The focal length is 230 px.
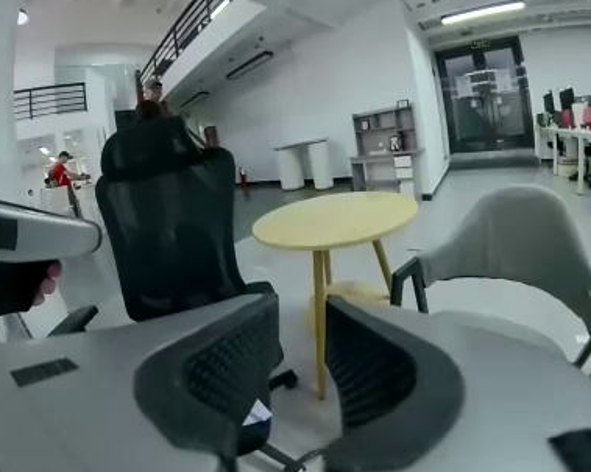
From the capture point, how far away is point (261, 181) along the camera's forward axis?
4.606 m

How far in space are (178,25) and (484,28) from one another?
18.680 feet

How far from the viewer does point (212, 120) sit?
4779 mm

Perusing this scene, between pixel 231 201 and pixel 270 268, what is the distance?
4.479 ft

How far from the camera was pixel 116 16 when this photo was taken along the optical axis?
3097 millimetres

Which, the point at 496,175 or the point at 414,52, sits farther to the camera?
the point at 496,175

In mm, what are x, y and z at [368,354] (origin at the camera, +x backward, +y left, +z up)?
(-80, -25, -43)

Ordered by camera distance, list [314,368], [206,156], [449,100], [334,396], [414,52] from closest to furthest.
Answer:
[206,156] < [334,396] < [314,368] < [414,52] < [449,100]

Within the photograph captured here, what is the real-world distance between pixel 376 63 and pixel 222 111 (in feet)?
11.225

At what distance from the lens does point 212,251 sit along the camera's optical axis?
741 mm

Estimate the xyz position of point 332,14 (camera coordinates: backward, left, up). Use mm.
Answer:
(-2277, -489, 2967)

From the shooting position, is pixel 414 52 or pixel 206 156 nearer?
pixel 206 156

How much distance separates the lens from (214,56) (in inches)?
109.76

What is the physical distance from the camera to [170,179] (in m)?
0.691

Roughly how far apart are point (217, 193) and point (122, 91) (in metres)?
6.480

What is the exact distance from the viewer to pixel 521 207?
473mm

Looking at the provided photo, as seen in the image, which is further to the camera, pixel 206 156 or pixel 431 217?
pixel 431 217

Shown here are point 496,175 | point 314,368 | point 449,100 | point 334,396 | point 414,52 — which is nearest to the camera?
point 334,396

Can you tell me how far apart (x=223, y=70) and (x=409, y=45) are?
331.3 centimetres

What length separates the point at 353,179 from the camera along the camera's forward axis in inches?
121.37

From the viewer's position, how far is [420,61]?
2384mm

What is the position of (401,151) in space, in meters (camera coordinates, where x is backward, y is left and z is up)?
(-2.580, -1.308, 0.997)

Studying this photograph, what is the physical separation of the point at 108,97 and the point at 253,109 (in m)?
2.465
